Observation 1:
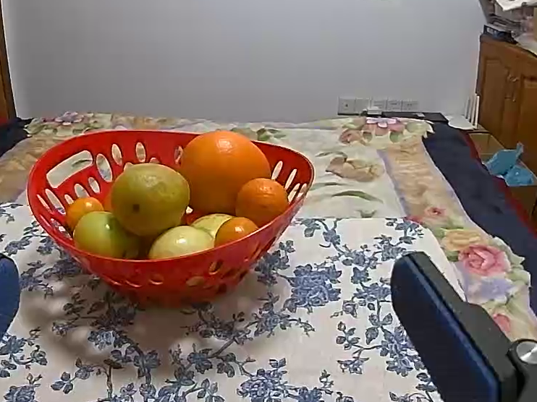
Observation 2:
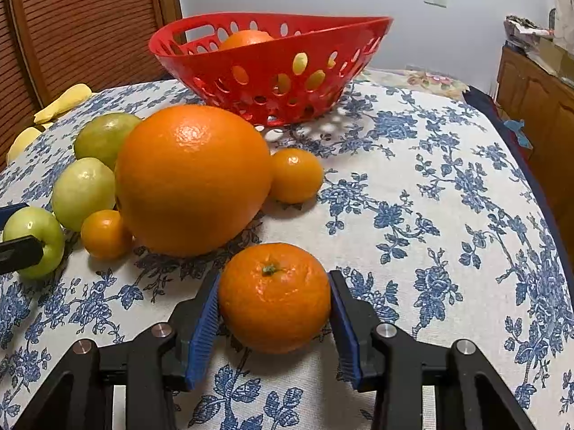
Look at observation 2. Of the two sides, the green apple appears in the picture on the left.
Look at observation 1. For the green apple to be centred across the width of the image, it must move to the right.
